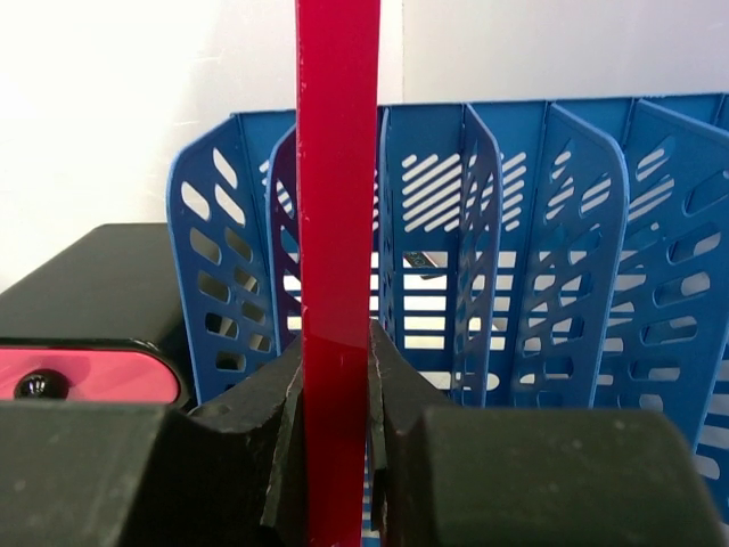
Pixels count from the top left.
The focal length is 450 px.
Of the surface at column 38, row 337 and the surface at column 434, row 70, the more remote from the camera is the surface at column 434, row 70.
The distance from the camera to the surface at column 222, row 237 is 27 cm.
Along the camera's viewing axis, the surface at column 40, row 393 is 29 cm out.
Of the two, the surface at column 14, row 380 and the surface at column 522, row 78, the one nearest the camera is the surface at column 14, row 380.
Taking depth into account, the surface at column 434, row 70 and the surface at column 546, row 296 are 42 cm apart.
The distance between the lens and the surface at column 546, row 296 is 30 cm.
